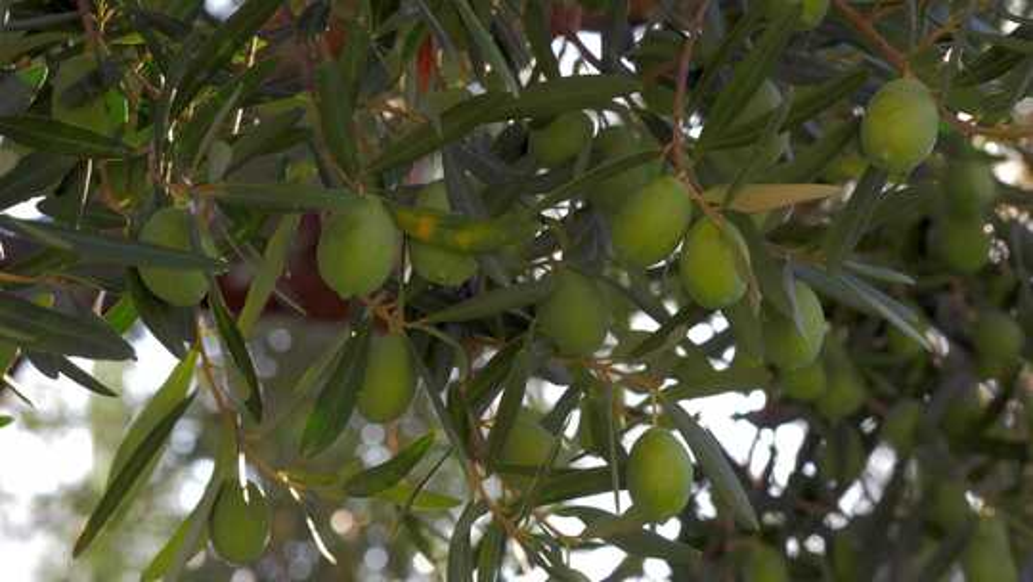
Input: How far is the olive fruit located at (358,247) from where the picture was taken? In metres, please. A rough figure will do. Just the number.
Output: 0.66
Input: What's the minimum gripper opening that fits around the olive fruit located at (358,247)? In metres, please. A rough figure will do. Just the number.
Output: 0.02
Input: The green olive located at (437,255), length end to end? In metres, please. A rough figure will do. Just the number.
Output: 0.02
